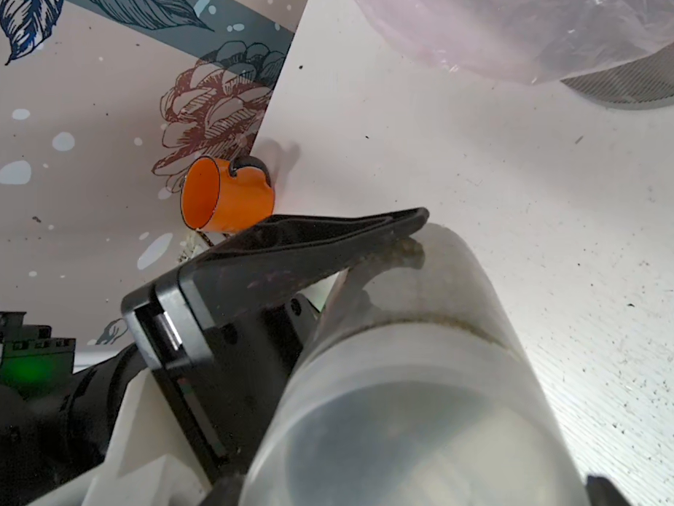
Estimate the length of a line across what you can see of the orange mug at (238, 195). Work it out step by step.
Physical span ≈ 11.8 cm
Endpoints: (181, 195), (275, 195)
Apparent span = 275 − 181 = 94 px
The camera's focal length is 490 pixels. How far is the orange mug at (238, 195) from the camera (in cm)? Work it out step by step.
Depth = focal length × physical span ÷ apparent span = 490 × 11.8 ÷ 94 = 61.5 cm
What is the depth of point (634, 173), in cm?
39.0
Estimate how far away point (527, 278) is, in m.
0.434
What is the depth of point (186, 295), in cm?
15.9
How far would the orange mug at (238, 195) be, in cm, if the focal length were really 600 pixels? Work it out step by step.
Depth = focal length × physical span ÷ apparent span = 600 × 11.8 ÷ 94 = 75.3 cm
